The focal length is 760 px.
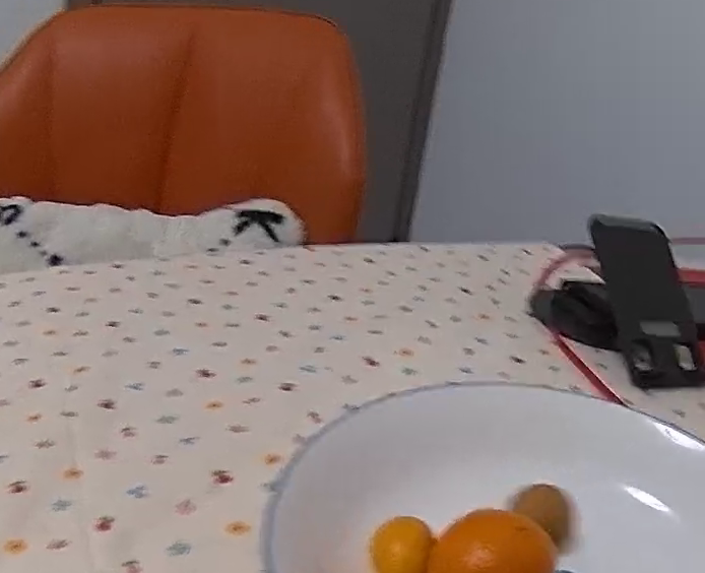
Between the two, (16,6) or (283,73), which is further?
(16,6)

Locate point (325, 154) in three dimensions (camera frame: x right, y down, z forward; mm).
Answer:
(-28, -130, 741)

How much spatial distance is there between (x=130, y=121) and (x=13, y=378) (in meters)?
0.511

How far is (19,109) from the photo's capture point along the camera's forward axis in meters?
0.775

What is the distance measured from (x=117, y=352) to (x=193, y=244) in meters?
0.335

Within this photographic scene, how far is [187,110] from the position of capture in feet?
2.685

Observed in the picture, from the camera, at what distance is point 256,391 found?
368mm

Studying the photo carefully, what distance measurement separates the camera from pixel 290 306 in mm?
466

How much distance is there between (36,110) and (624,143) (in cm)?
93.0

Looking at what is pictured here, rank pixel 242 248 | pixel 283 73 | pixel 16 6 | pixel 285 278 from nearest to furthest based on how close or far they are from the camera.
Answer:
pixel 285 278 < pixel 242 248 < pixel 283 73 < pixel 16 6

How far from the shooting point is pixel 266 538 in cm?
22.1

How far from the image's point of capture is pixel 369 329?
1.437 feet

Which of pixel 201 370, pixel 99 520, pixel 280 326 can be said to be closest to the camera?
pixel 99 520

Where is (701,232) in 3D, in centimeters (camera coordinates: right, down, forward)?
(52.6, -10.1, 107.7)

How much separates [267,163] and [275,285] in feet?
1.053

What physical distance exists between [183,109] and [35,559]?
64.5 cm

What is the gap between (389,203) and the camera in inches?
77.81

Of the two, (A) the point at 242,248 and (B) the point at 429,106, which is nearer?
(A) the point at 242,248

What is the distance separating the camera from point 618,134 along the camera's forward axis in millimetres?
1246

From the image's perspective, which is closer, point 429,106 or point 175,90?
point 175,90

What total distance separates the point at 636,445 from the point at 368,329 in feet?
0.591

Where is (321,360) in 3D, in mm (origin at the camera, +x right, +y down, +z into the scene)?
(-16, 39, 401)

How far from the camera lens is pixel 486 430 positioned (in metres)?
0.309
